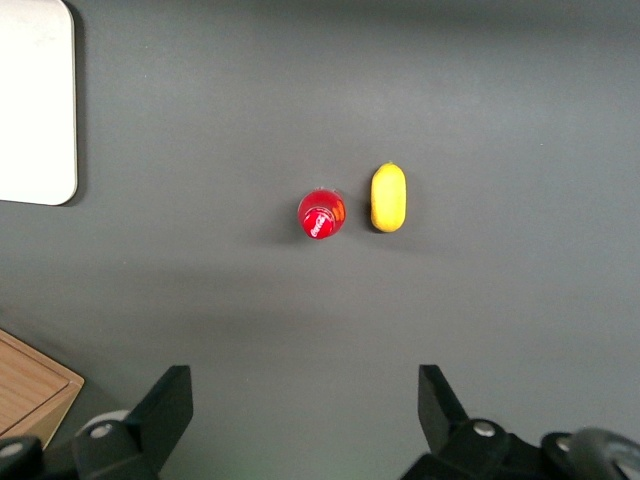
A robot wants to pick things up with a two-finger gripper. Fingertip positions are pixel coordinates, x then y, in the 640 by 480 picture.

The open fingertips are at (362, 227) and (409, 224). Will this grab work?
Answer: Yes

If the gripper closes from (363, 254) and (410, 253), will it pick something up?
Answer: No

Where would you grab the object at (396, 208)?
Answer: [[362, 197], [409, 196]]

